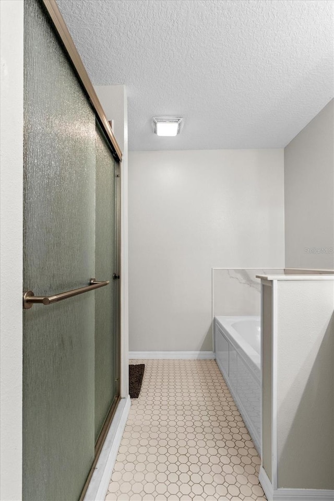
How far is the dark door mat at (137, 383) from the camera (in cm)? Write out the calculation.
Opposite edges: (136, 364), (136, 398)
Physical span ~ 30.5 cm
Span in the image = 398 - 364 = 34 px
Focal length ~ 300 px
Depth = focal length * physical span / span in the image = 300 * 30.5 / 34 = 269.1 cm
